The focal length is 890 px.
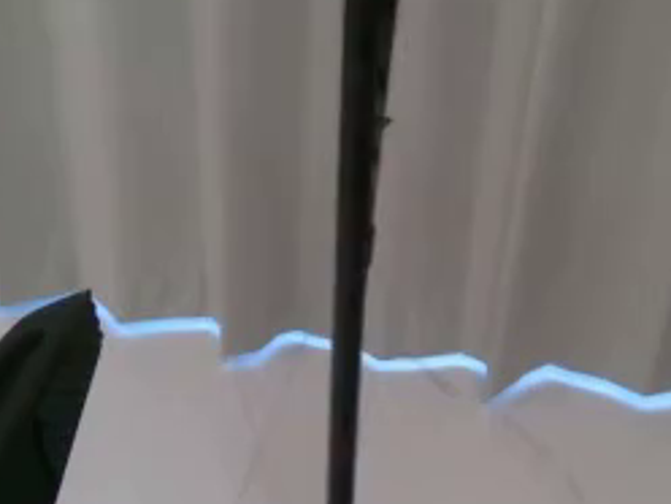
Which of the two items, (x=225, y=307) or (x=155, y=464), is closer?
(x=155, y=464)

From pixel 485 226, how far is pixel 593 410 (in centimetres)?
33.1

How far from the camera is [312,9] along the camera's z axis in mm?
1214

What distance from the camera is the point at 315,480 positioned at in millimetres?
1150

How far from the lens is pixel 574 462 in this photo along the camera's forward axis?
120.8cm

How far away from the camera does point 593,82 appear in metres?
1.165

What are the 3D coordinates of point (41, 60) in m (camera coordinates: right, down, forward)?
(-0.422, -0.272, 1.319)

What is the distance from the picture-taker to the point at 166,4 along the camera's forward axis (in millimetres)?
1235

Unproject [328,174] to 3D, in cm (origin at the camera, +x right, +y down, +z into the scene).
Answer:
(-0.7, -10.8, 129.8)

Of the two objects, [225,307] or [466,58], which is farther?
[225,307]

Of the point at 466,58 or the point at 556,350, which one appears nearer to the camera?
the point at 466,58

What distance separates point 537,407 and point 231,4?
0.721 m

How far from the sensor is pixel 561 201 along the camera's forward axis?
123.7cm

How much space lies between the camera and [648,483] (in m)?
1.175

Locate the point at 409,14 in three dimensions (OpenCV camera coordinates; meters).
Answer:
(0.096, -0.296, 1.146)

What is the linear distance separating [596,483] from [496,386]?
216mm

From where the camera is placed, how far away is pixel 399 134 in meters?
1.214

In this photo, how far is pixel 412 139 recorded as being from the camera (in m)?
1.243

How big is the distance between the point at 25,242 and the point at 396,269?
0.600 m

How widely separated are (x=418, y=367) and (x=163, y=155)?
505 millimetres

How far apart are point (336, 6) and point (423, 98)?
165mm
